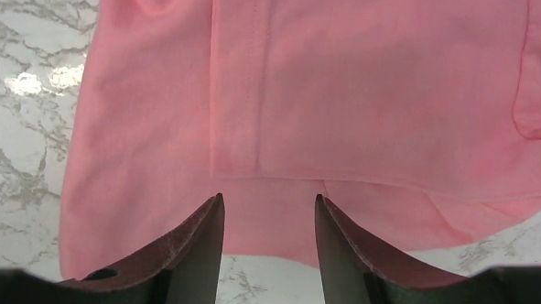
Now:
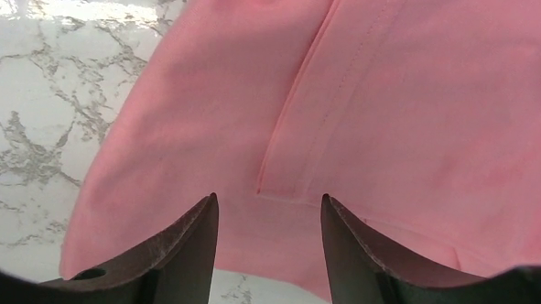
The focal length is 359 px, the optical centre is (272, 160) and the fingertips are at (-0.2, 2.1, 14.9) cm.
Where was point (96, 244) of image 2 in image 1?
[85, 245]
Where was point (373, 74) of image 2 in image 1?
[276, 45]
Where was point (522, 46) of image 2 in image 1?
out of view
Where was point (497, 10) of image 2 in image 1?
out of view
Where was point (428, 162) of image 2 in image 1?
[359, 113]
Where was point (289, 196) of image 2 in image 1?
[245, 172]
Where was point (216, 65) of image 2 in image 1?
[136, 70]
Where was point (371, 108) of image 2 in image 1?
[285, 76]
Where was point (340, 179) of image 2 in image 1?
[285, 147]
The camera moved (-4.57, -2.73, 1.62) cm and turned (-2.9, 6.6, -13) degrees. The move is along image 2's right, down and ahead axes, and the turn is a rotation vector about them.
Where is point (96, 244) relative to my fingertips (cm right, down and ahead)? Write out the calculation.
Match in image 1: (85, 245)
Lens distortion: small
With the camera's turn undone = (85, 245) rotated by (2.9, -6.6, 13) degrees = (17, 180)
Disparity in x = 17 - 96 = -79 px
Pixels from centre = 17 - 272 = -255 px
Depth = (focal length · move right - pixels from centre · move ahead) / disparity = (359 · (-4.57) - (-255) · 1.62) / (-79) = (-1640.63 - (-413.1)) / (-79) = -1227.53 / (-79) = 15.5 cm
Right of the camera = (x - centre x) · depth / focal length = (96 - 272) · 15.5 / 359 = -7.6 cm
Down from the camera = (y - centre y) · depth / focal length = (244 - 160) · 15.5 / 359 = 3.6 cm
Offset = (right, down, depth) - fingertips = (-7.6, 3.6, 15.5) - (-0.2, 2.1, 14.9) = (-7.4, 1.5, 0.6) cm
Between the fingers? no
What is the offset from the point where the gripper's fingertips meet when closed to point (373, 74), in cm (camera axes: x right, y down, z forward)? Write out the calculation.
Match in image 1: (276, 45)
Lens distortion: small
With the camera's turn undone = (276, 45) rotated by (2.9, -6.6, 13) degrees = (263, 24)
Disparity in x = 263 - 373 = -110 px
Pixels from centre = 263 - 272 = -9 px
Depth = (focal length · move right - pixels from centre · move ahead) / disparity = (359 · (-4.57) - (-9) · 1.62) / (-110) = (-1640.63 - (-14.58)) / (-110) = -1626.05 / (-110) = 14.8 cm
Right of the camera = (x - centre x) · depth / focal length = (373 - 272) · 14.8 / 359 = 4.2 cm
Down from the camera = (y - centre y) · depth / focal length = (74 - 160) · 14.8 / 359 = -3.5 cm
Offset = (right, down, depth) - fingertips = (4.2, -3.5, 14.8) - (-0.2, 2.1, 14.9) = (4.4, -5.6, -0.1) cm
Between the fingers? no
